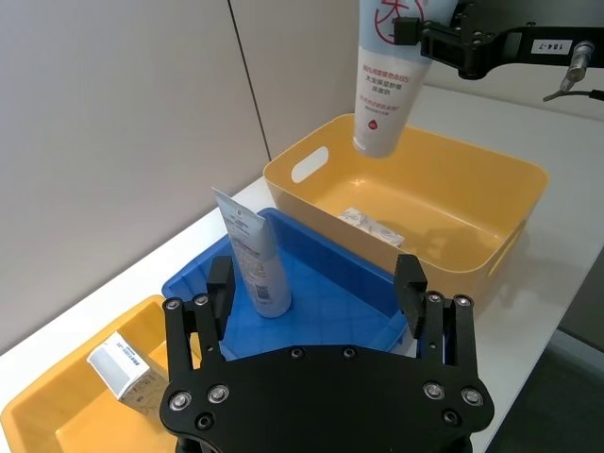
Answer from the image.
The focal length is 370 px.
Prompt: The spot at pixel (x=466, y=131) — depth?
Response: 73.5cm

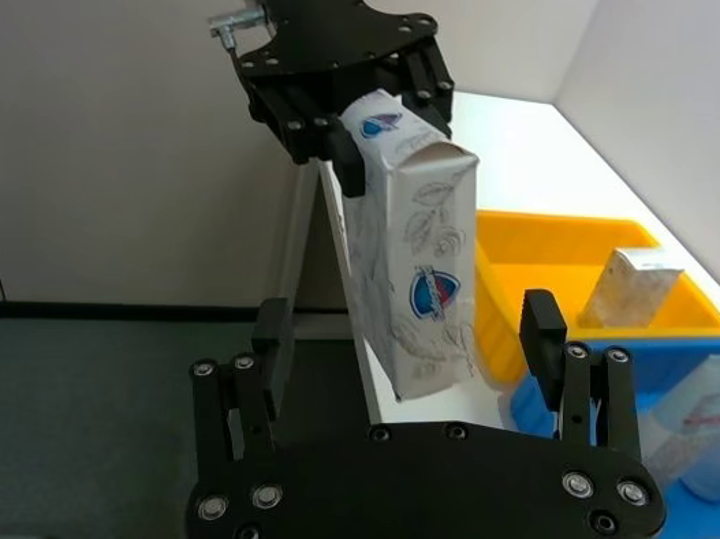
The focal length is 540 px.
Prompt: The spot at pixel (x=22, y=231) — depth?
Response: 105.1cm

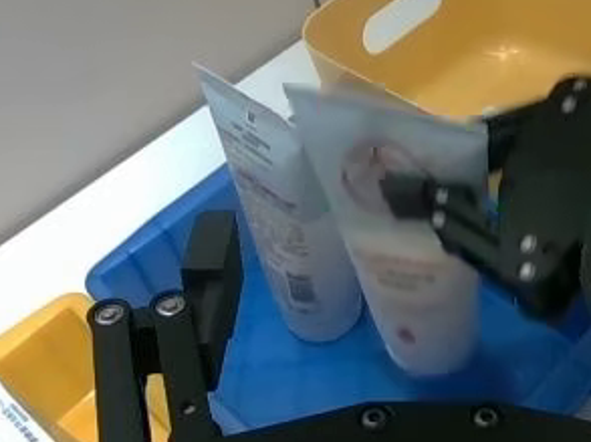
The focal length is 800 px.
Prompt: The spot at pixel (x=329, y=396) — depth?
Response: 45.4cm

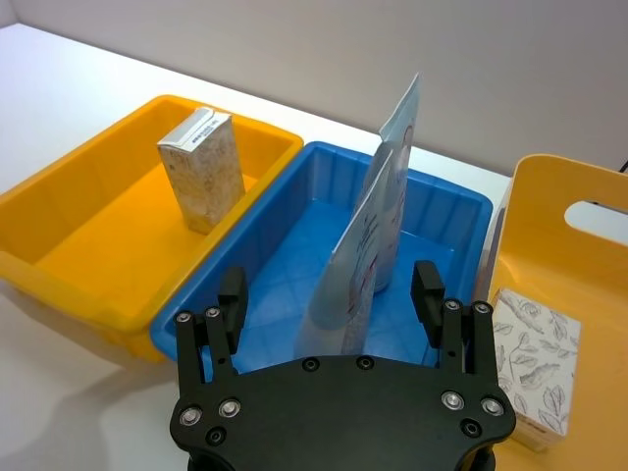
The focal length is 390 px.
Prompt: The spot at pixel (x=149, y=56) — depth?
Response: 60.0cm

